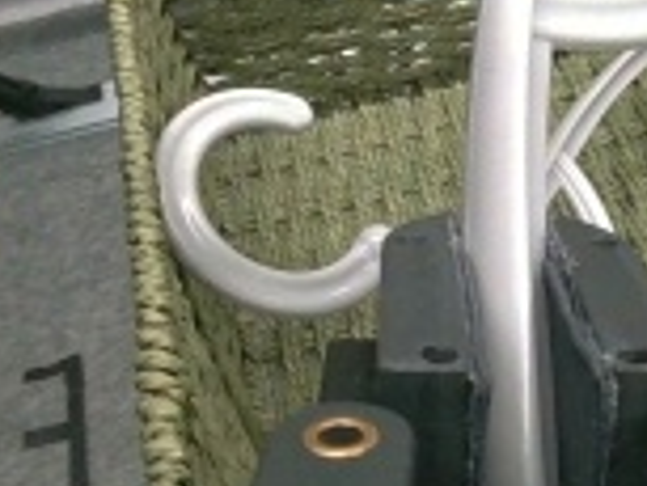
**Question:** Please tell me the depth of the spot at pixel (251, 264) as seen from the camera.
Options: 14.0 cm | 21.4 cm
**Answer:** 21.4 cm

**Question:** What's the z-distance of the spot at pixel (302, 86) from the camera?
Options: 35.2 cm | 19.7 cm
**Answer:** 35.2 cm

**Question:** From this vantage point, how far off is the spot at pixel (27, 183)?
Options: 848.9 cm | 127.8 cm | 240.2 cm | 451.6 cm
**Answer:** 127.8 cm

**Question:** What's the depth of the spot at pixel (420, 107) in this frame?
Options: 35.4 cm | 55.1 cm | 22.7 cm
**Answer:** 35.4 cm

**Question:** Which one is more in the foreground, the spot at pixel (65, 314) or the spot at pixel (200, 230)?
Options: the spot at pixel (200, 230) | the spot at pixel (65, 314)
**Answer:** the spot at pixel (200, 230)

